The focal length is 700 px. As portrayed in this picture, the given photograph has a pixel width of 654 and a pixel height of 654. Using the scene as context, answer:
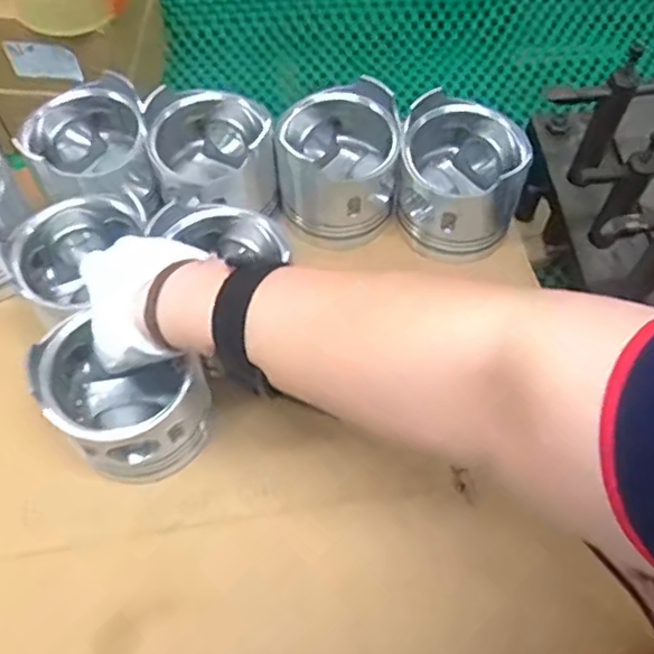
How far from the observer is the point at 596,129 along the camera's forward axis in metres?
0.570

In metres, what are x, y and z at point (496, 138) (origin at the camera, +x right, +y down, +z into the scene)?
(0.143, -0.160, 0.582)

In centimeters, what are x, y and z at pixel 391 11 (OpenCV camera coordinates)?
(9.2, -45.2, 98.4)

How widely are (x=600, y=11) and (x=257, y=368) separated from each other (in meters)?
0.974

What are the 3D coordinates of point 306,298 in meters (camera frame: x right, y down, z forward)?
(-0.010, -0.014, 0.345)

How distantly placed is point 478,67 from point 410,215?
48.8 cm

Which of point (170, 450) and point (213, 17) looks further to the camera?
point (213, 17)

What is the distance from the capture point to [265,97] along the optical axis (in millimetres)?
932

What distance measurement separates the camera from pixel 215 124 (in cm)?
61.9

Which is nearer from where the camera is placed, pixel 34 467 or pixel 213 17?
pixel 34 467

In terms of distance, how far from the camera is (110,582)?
49.9 cm

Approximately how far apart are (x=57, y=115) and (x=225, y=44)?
0.442 metres

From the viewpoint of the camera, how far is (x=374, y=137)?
0.633 m

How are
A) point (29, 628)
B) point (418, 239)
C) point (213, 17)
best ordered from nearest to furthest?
point (29, 628)
point (418, 239)
point (213, 17)

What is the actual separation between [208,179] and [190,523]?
0.269 metres

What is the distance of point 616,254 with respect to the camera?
1.941 ft

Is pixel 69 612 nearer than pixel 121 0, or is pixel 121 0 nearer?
pixel 69 612

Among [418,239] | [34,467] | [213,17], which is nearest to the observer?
[34,467]

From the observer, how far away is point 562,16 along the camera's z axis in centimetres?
103.9

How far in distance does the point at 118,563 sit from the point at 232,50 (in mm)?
736

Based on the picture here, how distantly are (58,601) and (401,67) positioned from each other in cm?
78.9

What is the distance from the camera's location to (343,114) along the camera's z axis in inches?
24.99

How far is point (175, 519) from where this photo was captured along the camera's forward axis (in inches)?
20.24
